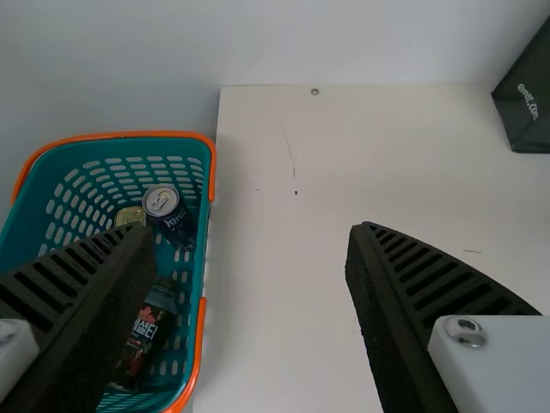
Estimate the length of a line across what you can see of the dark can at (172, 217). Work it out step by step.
Actual span ≈ 5.0 cm
Opposite edges: (158, 227), (187, 207)
Span in the image = √((187 − 158)² + (227 − 207)²) = 35 px
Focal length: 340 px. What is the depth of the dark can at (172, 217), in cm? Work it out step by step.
Distance from the camera = focal length × actual span ÷ span in the image = 340 × 5.0 ÷ 35 = 48.6 cm
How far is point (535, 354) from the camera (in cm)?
6.0
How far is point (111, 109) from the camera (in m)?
0.66
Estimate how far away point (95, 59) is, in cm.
55.6
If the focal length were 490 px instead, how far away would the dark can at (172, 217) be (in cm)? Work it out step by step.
Distance from the camera = focal length × actual span ÷ span in the image = 490 × 5.0 ÷ 35 = 70.0 cm
